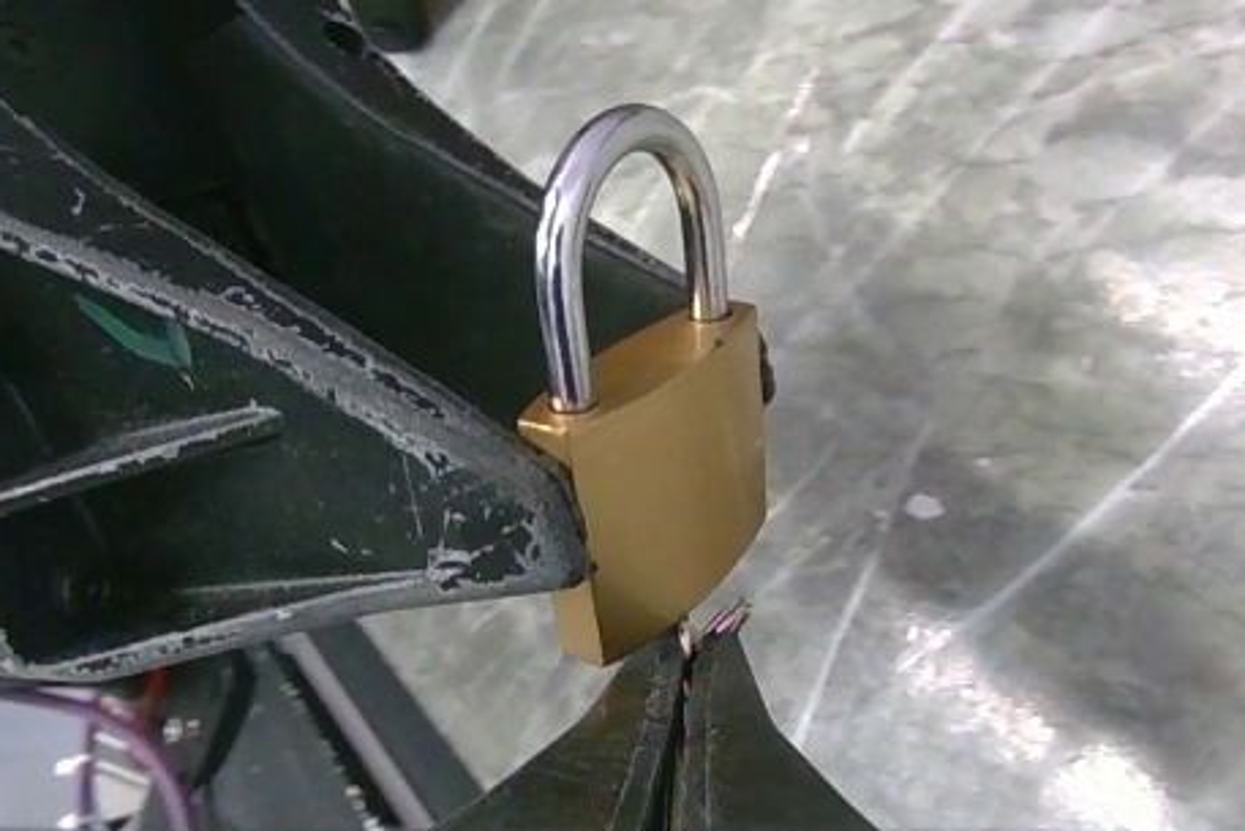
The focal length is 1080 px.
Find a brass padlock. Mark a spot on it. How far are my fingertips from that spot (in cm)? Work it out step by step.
Where the fingertips would meet: pixel (692, 650), depth ≈ 14.9 cm
Brass padlock: pixel (652, 426), depth ≈ 11.7 cm
Ahead = object depth - fingertip depth = 11.7 - 14.9 = -3.2 cm
Right of the fingertips ≈ -0.3 cm
Down from the fingertips ≈ -2.8 cm
Total distance = √(ahead² + right² + down²) = √((-3.2)² + (-0.3)² + (-2.8)²) = 4.3 cm
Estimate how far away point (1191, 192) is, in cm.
18.9
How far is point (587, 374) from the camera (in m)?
0.112
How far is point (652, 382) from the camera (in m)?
0.117
